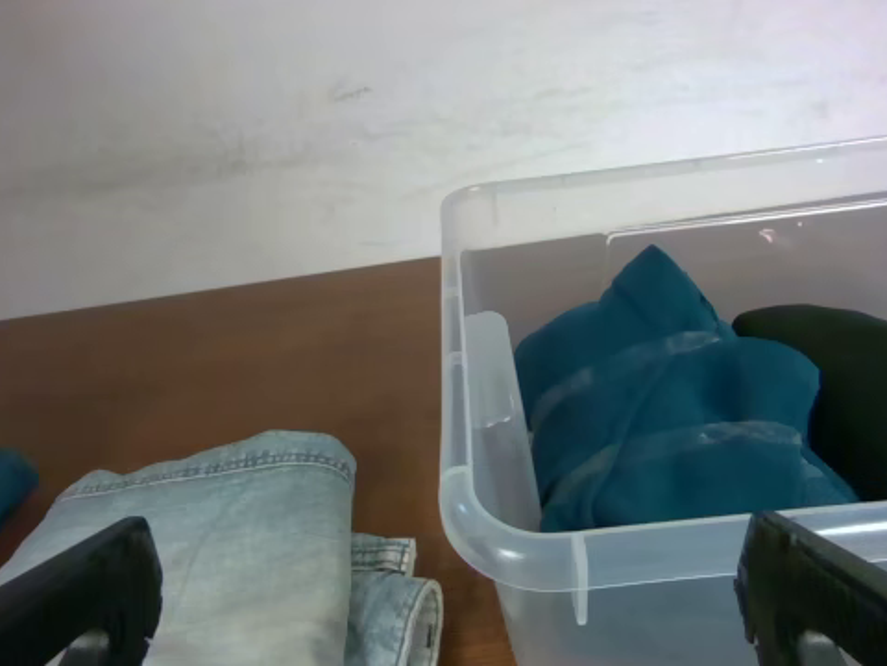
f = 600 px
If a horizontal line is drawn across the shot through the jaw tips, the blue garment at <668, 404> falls above it.
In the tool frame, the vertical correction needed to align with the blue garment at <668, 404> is 3.0 in down.
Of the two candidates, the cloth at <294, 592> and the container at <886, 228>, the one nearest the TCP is the cloth.
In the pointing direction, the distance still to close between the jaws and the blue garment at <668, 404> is 6.3 in.
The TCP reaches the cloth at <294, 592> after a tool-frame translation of 2.5 in left, 5.1 in down and 4.0 in forward.
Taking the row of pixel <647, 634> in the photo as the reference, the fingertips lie above it.
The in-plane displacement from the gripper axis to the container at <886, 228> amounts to 10.6 in right and 1.2 in down.
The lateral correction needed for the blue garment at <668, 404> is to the right.
